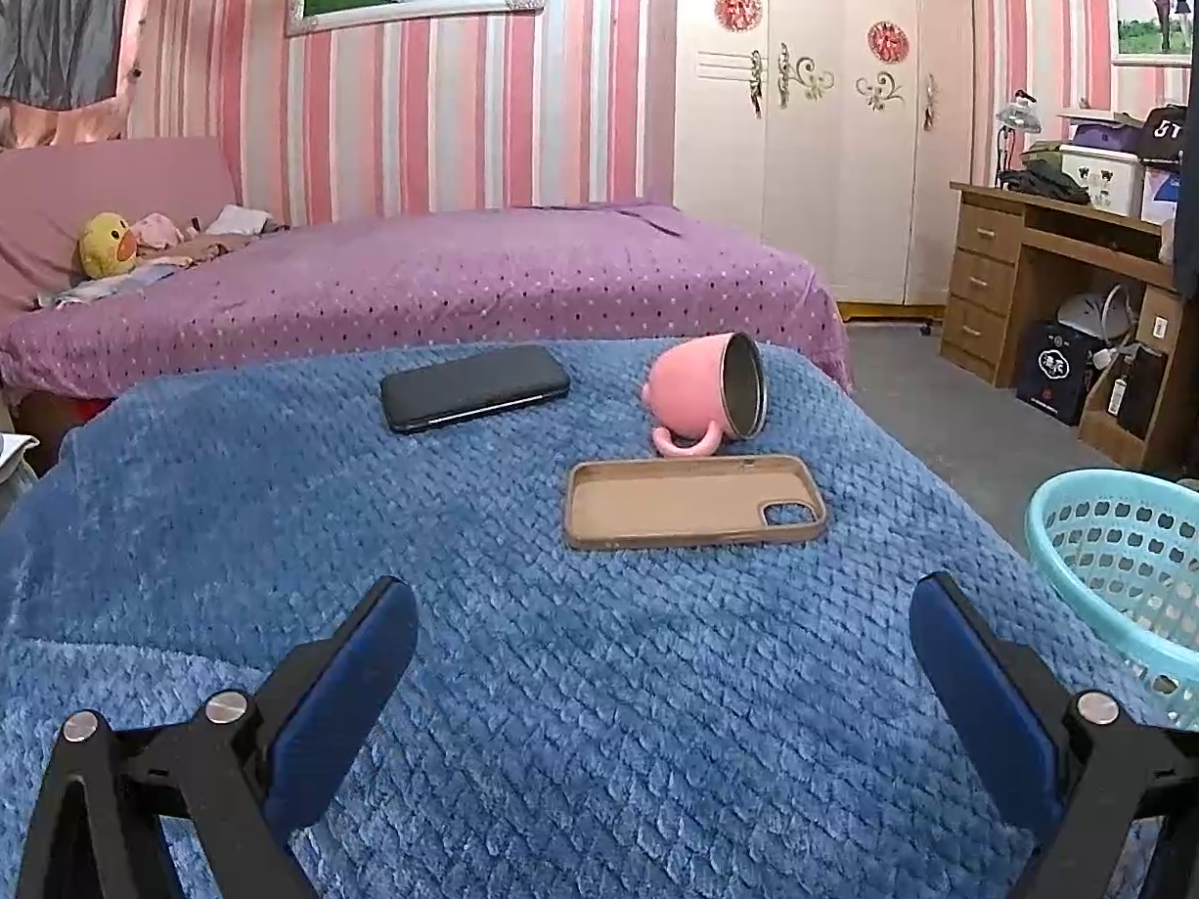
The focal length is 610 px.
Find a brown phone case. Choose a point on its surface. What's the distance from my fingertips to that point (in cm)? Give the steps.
Where the fingertips would meet: pixel (658, 570), depth ≈ 13.1 cm
Brown phone case: pixel (646, 503), depth ≈ 35.4 cm
Forward = object depth - fingertip depth = 35.4 - 13.1 = 22.3 cm
Right of the fingertips ≈ -0.7 cm
Down from the fingertips ≈ 1.8 cm
Straight-line distance = √(forward² + right² + down²) = √(22.3² + (-0.7)² + 1.8²) = 22.4 cm
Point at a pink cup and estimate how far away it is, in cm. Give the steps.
Location: (706, 393)
Opposite edges: (690, 339), (717, 448)
Apparent size = √((717 - 690)² + (448 - 339)²) = 112 px
True size ≈ 7.9 cm
Distance from the camera = focal length × true size / apparent size = 610 × 7.9 / 112 = 43.0 cm
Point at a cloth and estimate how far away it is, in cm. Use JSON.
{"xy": [657, 803], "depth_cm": 17.9}
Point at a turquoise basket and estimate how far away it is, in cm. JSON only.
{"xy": [1119, 543], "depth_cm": 39.4}
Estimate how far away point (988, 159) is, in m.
2.539
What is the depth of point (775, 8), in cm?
215.5
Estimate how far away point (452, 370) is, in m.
0.494
